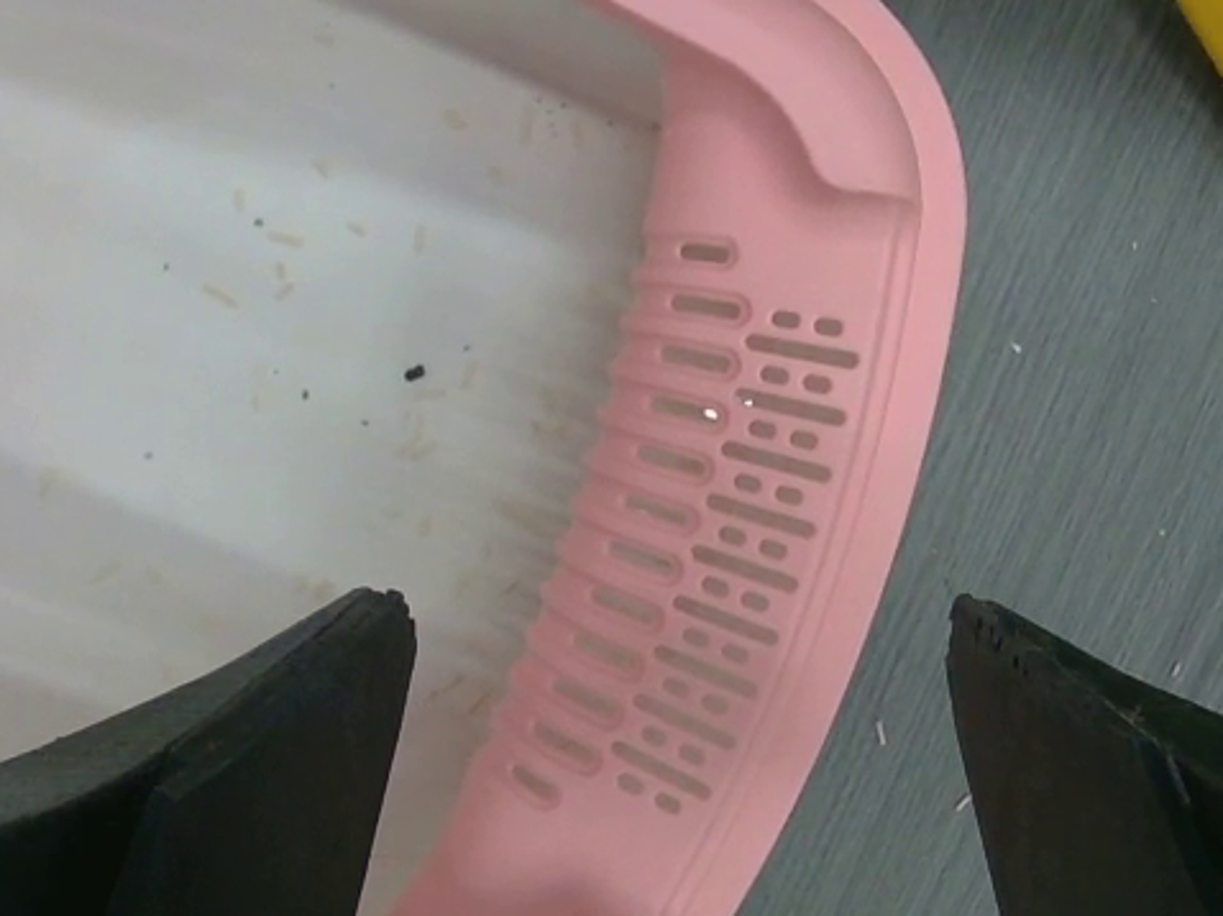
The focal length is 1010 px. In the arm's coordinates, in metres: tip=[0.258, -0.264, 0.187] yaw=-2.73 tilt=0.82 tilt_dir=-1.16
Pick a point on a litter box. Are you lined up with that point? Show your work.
Litter box: at (459, 241)
Spot straight below the gripper: (676, 549)
Error right in the picture ≈ -0.068 m
Error up in the picture ≈ 0.086 m
Picture right, in the arm's axes = (cos(yaw), sin(yaw)) = (cos(-2.73), sin(-2.73)) = (-0.916, -0.400)
Picture up, in the arm's axes = (-sin(yaw), cos(yaw)) = (0.400, -0.916)
Move = error right × picture right + error up × picture up = -0.068 × (-0.916, -0.400) + 0.086 × (0.400, -0.916) = (0.097, -0.052) m
Target = tip + move = (0.258, -0.264) + (0.097, -0.052) = (0.355, -0.316) m
Length of the move = √(0.097² + (-0.052)²) = 0.110 m
Lined up (within 0.02 m)? 0.110 ≥ 0.02, so no
